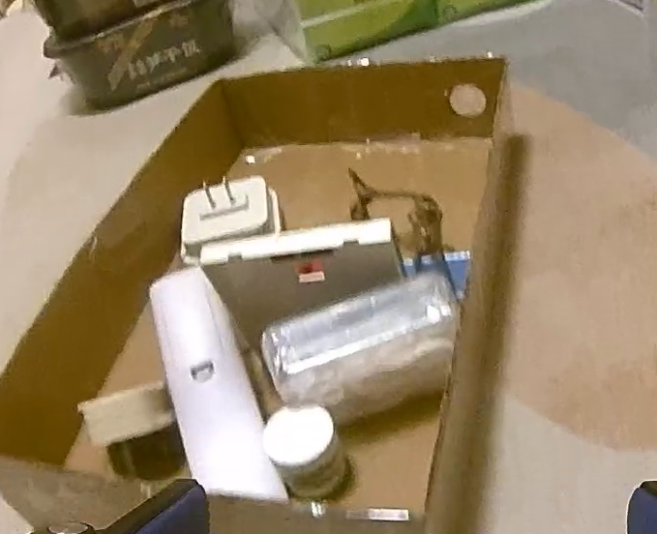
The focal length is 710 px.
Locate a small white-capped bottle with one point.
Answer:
[305,444]

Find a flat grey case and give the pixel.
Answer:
[315,277]

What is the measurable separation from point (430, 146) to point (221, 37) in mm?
320

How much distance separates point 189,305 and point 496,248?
0.171m

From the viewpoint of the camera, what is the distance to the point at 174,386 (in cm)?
33.7

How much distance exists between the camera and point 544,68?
1.861 feet

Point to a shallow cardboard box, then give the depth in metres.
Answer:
(478,248), 0.327 metres

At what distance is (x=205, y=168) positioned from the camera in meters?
0.509

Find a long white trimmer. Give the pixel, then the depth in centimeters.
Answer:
[208,381], 33.3 centimeters

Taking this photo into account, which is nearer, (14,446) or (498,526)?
(498,526)

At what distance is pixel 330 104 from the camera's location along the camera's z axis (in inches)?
20.22

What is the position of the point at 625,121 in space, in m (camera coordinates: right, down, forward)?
(0.211, -0.108, 0.482)

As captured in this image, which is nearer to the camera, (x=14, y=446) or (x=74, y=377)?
(x=14, y=446)

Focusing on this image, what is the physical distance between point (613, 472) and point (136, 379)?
0.256m

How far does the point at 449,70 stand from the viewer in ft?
1.552

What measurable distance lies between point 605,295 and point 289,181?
0.240 m

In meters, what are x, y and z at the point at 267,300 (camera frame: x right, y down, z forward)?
(-0.028, 0.015, 0.336)

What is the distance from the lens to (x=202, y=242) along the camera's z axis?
1.414ft

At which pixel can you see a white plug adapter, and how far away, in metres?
(226, 219), 0.440 metres

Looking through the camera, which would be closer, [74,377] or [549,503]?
[549,503]

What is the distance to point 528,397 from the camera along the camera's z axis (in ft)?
1.063

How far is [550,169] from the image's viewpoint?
0.456 metres
